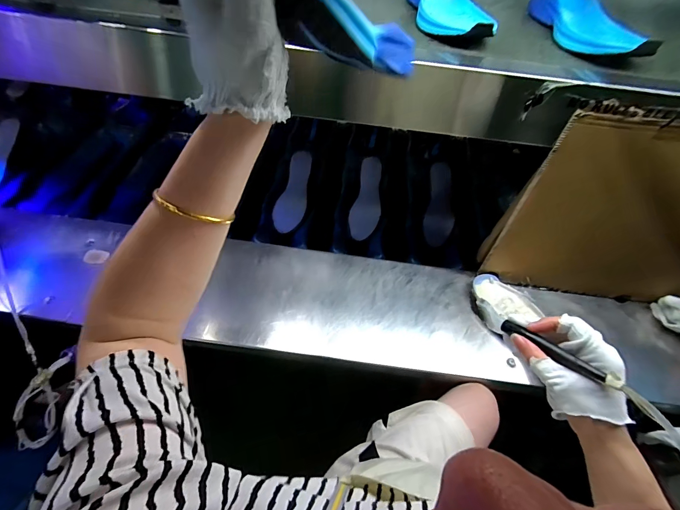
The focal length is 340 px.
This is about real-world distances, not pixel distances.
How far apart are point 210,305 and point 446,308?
1.570 feet

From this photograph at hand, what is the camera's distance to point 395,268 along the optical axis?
749 mm

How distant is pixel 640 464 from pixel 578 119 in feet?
1.333

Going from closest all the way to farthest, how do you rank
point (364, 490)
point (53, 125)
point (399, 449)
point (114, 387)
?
1. point (114, 387)
2. point (364, 490)
3. point (399, 449)
4. point (53, 125)

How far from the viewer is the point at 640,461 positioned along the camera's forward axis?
1.012 feet

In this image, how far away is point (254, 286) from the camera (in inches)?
27.63

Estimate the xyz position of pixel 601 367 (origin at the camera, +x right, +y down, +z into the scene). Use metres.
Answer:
(0.244, 0.105, 0.318)

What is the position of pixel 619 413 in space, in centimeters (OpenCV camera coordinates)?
(25.7, 14.5, 31.3)

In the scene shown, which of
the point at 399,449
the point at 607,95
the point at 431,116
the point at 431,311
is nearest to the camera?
the point at 607,95

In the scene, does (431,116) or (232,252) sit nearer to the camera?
(232,252)

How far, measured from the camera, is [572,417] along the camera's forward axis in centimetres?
32.4

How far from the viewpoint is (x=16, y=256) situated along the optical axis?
0.758 metres

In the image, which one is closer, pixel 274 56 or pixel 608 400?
pixel 274 56

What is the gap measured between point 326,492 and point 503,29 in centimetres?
70.9

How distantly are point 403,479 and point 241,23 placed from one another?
349 millimetres

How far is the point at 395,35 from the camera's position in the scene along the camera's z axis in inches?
12.63

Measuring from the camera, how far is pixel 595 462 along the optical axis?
1.060 feet

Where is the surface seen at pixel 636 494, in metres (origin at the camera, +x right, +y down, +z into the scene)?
(0.257, 0.207, 0.296)

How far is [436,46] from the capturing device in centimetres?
49.0

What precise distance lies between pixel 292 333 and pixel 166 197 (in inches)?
17.87

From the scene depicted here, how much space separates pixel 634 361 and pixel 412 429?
0.530 metres

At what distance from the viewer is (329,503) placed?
23.9 centimetres

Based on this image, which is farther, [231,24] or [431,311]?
[431,311]
